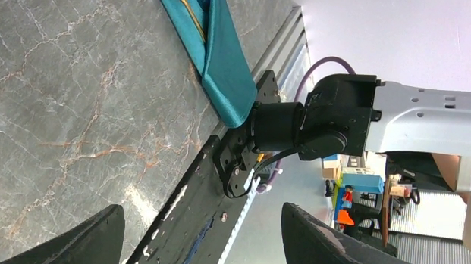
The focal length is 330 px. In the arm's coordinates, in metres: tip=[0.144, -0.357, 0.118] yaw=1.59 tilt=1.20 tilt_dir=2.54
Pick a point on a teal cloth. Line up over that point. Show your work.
Teal cloth: pixel (217, 56)
Spot straight below the gripper: (59, 198)
Offset right in the picture ≈ 0.163 m
Offset up in the picture ≈ 0.131 m
Picture right, in the arm's axes = (cos(yaw), sin(yaw)) = (cos(1.59), sin(1.59)) = (-0.019, 1.000)
Picture up, in the arm's axes = (-sin(yaw), cos(yaw)) = (-1.000, -0.019)
Move = offset right × picture right + offset up × picture up = 0.163 × (-0.019, 1.000) + 0.131 × (-1.000, -0.019) = (-0.134, 0.161) m
Target = tip + move = (0.144, -0.357) + (-0.134, 0.161) = (0.010, -0.196) m
Distance to move = √((-0.134)² + 0.161²) = 0.209 m
Already lined up (within 0.02 m)? 0.209 ≥ 0.02, so no
